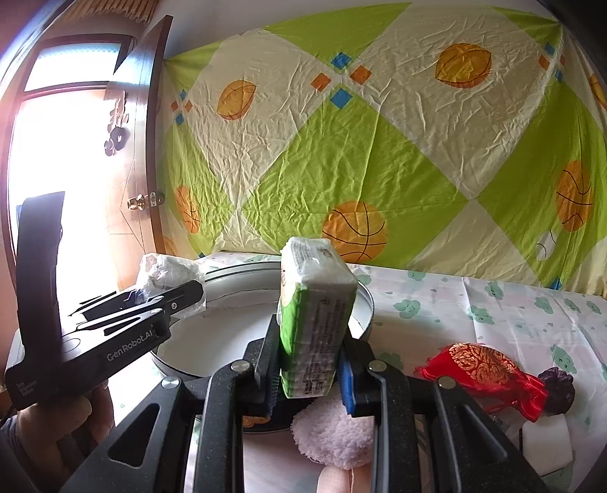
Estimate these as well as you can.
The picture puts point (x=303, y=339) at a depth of 86 mm.
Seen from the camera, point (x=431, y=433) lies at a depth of 52 mm.
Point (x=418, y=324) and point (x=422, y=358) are 74 mm apart.
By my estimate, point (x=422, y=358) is 228 mm from the camera.
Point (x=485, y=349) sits 138 mm from the camera.
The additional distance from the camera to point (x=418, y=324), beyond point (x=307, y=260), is 202 mm.
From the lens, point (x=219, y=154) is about 573 mm away.
